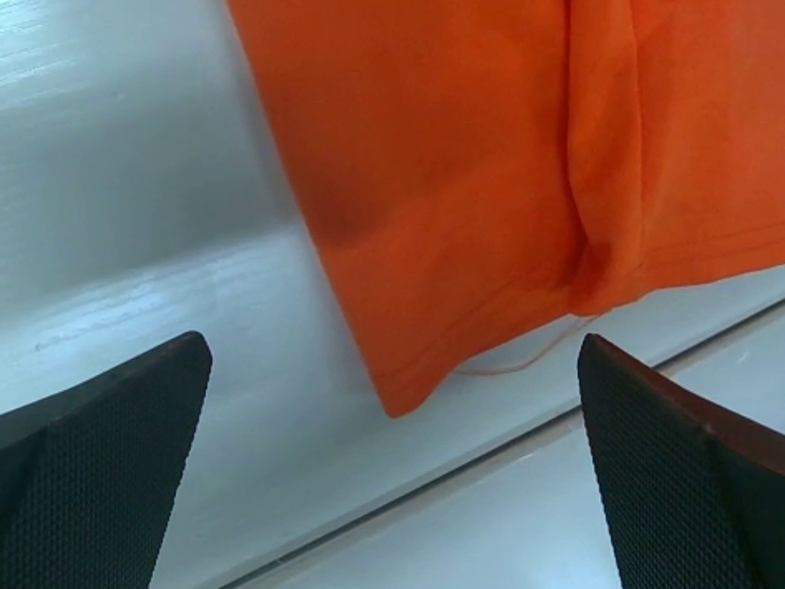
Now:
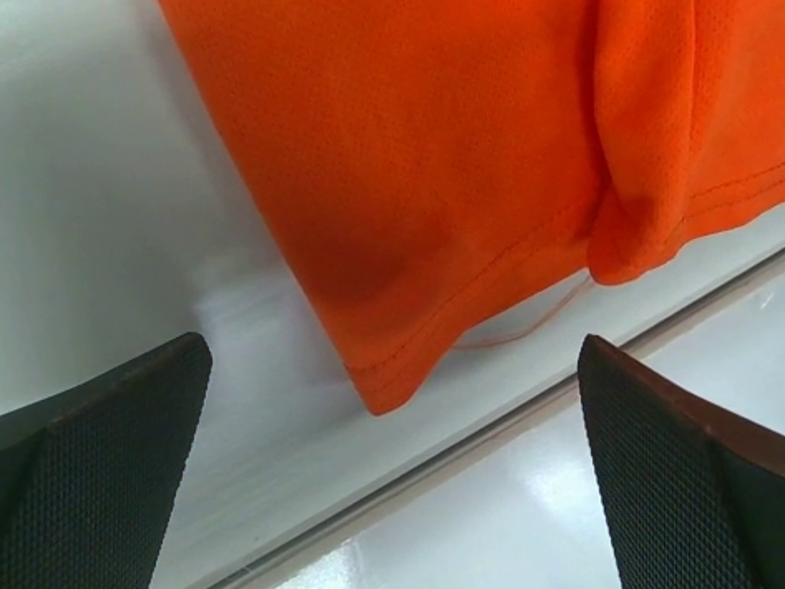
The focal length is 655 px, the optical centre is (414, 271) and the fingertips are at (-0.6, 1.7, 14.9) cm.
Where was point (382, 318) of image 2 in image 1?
[401, 332]
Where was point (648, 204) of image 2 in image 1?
[607, 249]
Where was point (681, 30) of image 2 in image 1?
[629, 117]
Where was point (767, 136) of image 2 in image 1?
[716, 208]
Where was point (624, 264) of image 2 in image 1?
[595, 300]
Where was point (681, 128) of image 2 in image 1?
[631, 190]
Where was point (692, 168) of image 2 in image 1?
[646, 224]
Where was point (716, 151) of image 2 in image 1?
[668, 214]
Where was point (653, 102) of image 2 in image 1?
[610, 170]
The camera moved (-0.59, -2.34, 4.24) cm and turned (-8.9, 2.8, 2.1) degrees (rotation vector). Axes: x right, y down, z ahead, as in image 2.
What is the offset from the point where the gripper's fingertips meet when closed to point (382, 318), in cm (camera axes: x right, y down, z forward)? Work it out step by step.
Match in image 1: (401, 332)
Lens distortion: small
Corrected for the turn = (401, 332) rotated by (8.9, -2.8, -2.1) degrees = (369, 231)
Disparity in y = 231 − 318 = -87 px
Pixels from centre = 231 − 271 = -40 px
Depth = (focal length × move down − pixels from centre × move ahead) / disparity = (655 × (-2.34) − (-40) × 4.24) / (-87) = (-1532.7 − (-169.6)) / (-87) = -1363.1 / (-87) = 15.7 cm
Right of the camera = (x − centre x) × depth / focal length = (382 − 414) × 15.7 / 655 = -0.8 cm
Down from the camera = (y − centre y) × depth / focal length = (318 − 271) × 15.7 / 655 = 1.1 cm
From the fingertips = (right, down, depth) − fingertips = (-0.8, 1.1, 15.7) − (-0.6, 1.7, 14.9) = (-0.2, -0.6, 0.8) cm
If I closed now, would that point be between the fingertips? maybe
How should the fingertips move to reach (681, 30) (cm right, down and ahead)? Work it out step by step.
Match in image 1: (629, 117)
Lens distortion: small
Corrected for the turn = (629, 117) rotated by (8.9, -2.8, -2.1) degrees = (596, 0)
Disparity in x = 596 − 681 = -85 px
Pixels from centre = 596 − 414 = 182 px
Depth = (focal length × move right − pixels from centre × move ahead) / disparity = (655 × (-0.59) − 182 × 4.24) / (-85) = (-386.45 − 771.68) / (-85) = -1158.13 / (-85) = 13.6 cm
Right of the camera = (x − centre x) × depth / focal length = (681 − 414) × 13.6 / 655 = 5.5 cm
Down from the camera = (y − centre y) × depth / focal length = (30 − 271) × 13.6 / 655 = -5.0 cm
From the fingertips = (right, down, depth) − fingertips = (5.5, -5.0, 13.6) − (-0.6, 1.7, 14.9) = (6.1, -6.7, -1.3) cm
If I closed now, would that point be between the fingertips? no
